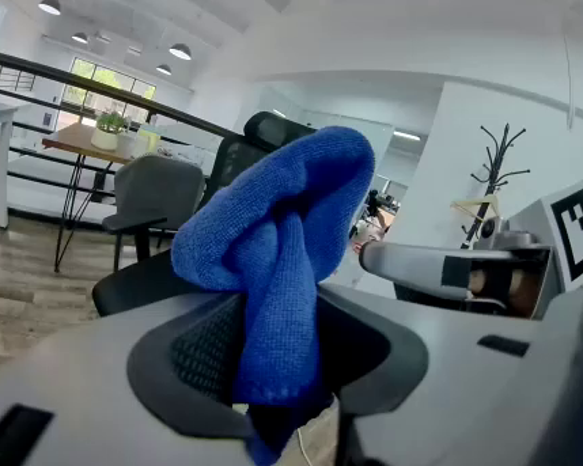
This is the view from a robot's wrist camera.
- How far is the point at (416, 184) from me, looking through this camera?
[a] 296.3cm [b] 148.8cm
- b
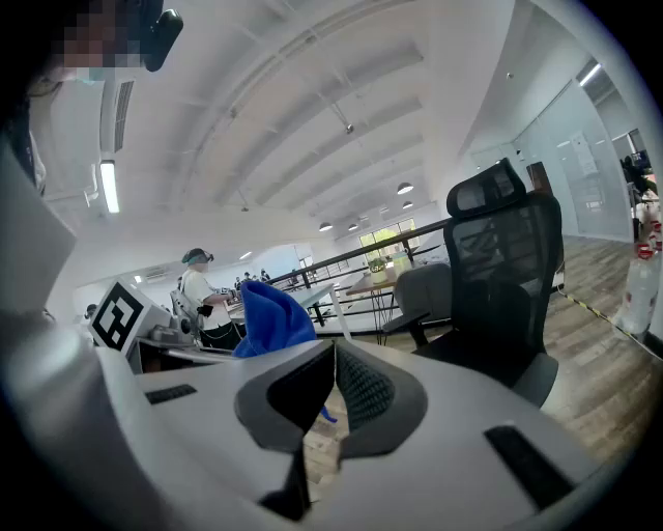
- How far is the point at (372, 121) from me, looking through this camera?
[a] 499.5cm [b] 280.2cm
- b
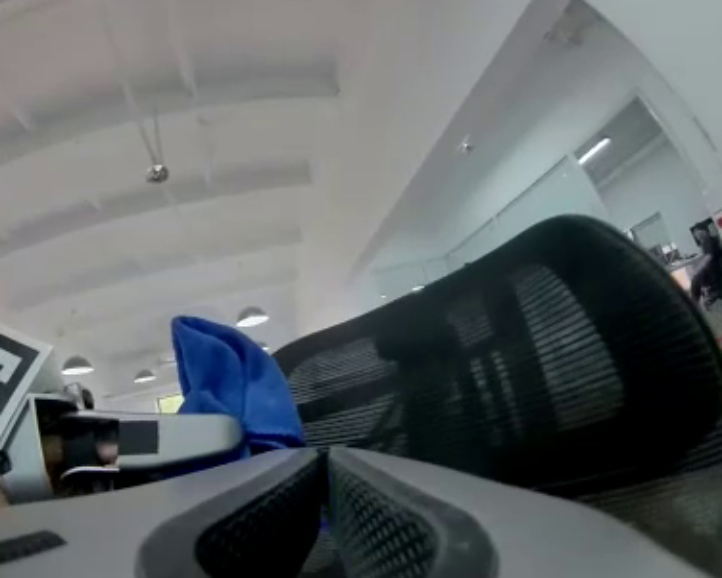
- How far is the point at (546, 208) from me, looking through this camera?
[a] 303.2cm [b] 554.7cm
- a
